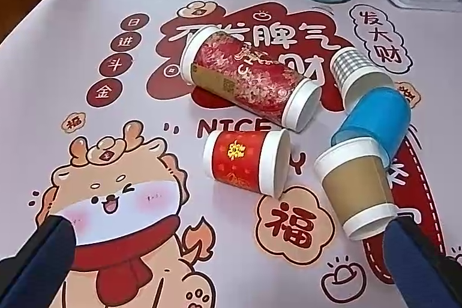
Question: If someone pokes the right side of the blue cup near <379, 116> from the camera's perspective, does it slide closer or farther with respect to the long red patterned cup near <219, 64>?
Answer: closer

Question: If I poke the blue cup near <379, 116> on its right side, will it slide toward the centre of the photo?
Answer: yes

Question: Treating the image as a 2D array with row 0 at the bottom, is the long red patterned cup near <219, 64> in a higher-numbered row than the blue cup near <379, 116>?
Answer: yes

